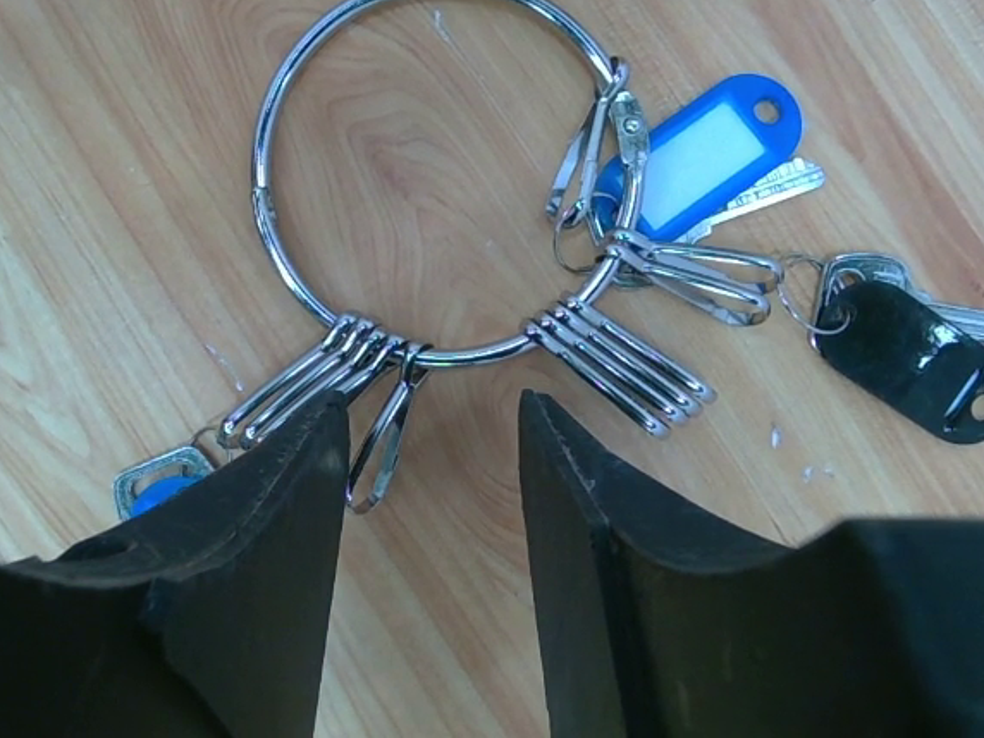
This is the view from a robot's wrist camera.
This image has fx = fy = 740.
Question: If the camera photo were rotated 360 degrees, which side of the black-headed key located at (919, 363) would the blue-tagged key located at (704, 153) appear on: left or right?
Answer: Left.

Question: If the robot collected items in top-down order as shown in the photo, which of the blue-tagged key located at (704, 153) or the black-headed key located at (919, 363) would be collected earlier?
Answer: The blue-tagged key.

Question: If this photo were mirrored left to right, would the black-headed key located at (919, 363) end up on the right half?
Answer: No.

